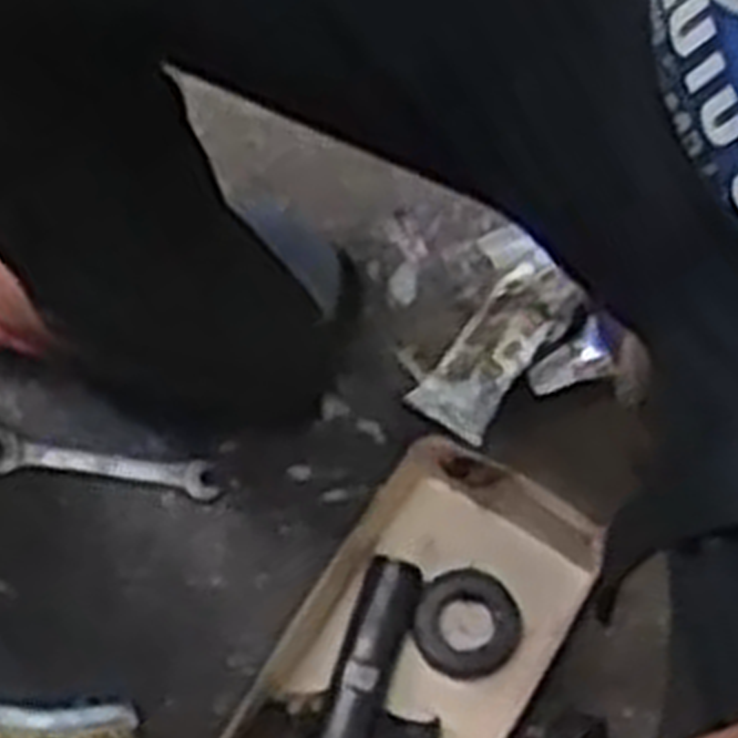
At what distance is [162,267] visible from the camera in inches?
28.61

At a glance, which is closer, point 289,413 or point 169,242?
point 169,242

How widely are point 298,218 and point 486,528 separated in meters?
0.194

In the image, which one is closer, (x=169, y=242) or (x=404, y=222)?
(x=169, y=242)

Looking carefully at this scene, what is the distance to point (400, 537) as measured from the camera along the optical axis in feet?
2.706

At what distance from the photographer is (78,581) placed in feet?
2.684

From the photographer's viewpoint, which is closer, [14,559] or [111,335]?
[111,335]

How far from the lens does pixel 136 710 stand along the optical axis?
2.600 feet

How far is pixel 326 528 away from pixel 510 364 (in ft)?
0.400

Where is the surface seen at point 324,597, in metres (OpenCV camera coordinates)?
(-0.021, 0.109, 0.799)

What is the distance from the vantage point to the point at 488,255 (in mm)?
852

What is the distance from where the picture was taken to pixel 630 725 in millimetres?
796

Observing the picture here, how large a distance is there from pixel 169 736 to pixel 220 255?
0.768 ft

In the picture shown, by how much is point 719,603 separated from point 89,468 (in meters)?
0.426

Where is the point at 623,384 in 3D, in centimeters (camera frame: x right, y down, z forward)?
(12.3, 0.8, 82.6)

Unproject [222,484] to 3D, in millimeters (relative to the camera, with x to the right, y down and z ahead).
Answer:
(-73, 57, 834)

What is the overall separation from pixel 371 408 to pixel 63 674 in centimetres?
20.3

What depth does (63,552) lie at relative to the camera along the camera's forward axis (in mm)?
823

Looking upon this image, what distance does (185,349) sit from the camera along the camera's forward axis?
75.0 cm

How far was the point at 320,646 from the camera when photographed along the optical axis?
793 millimetres
